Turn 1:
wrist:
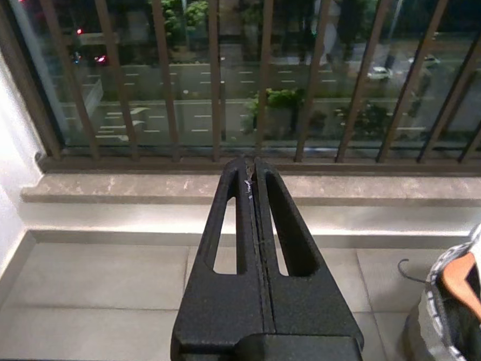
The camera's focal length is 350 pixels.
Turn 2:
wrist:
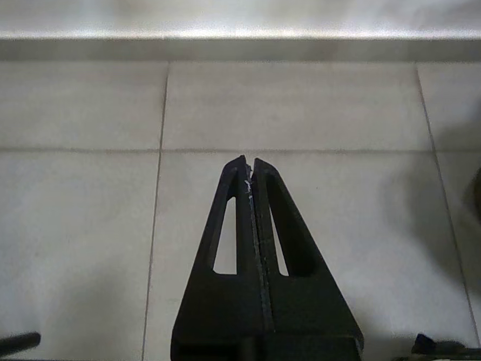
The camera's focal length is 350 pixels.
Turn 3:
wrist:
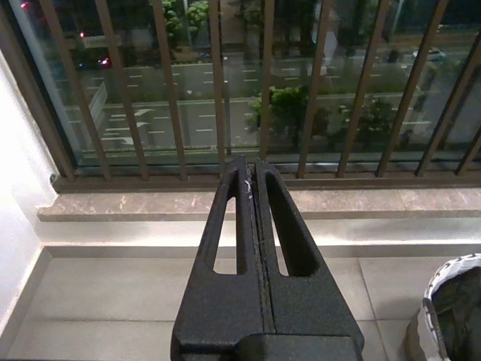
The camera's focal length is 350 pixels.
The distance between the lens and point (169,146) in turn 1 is 1065 millimetres.
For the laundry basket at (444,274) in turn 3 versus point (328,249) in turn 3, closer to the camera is the laundry basket at (444,274) in turn 3.
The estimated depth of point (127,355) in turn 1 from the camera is 960 millimetres.
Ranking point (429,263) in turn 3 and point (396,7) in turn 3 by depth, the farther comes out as point (429,263) in turn 3.
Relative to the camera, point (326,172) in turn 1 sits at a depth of 1094 millimetres.
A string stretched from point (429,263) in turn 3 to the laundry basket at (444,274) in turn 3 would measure 403 millimetres.
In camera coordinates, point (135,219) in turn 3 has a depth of 1103 millimetres.
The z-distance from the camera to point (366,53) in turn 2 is 812 millimetres.
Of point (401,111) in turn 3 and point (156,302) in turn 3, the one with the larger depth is point (156,302) in turn 3.
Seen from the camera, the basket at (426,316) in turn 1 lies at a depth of 796 millimetres.
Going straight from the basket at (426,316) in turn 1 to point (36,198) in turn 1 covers 1080 millimetres.
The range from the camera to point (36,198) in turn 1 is 1028 millimetres.
